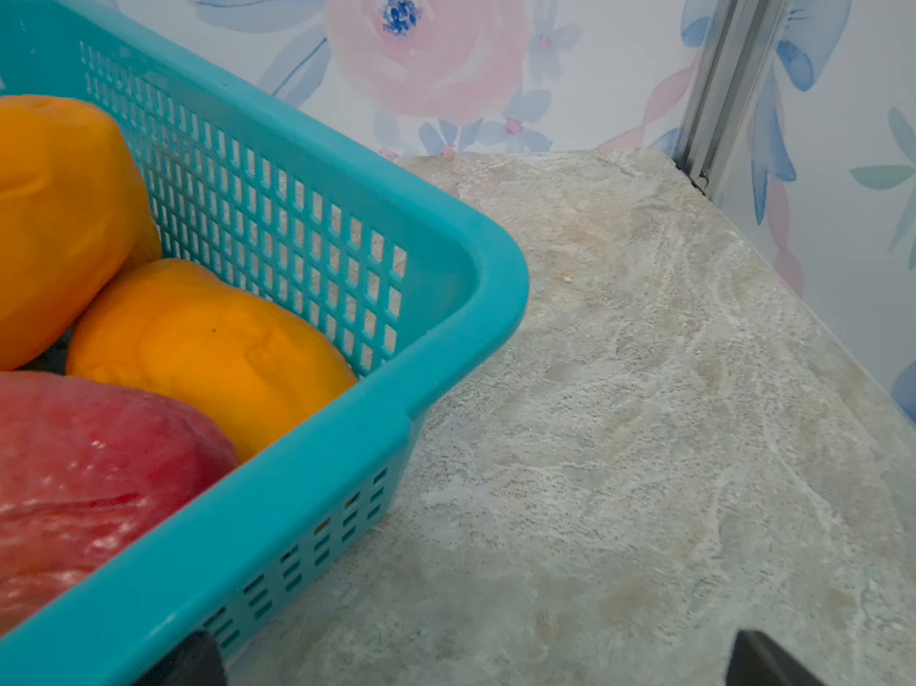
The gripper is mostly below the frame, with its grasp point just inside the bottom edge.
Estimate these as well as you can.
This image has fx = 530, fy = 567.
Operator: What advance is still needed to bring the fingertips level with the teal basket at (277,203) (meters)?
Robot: About 0.147 metres
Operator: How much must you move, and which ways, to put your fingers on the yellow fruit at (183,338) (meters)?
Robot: Left: 0.100 metres, up: 0.015 metres, forward: 0.094 metres
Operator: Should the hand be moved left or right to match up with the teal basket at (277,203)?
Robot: Left
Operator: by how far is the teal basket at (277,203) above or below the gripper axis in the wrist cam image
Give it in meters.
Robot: Up: 0.045 metres
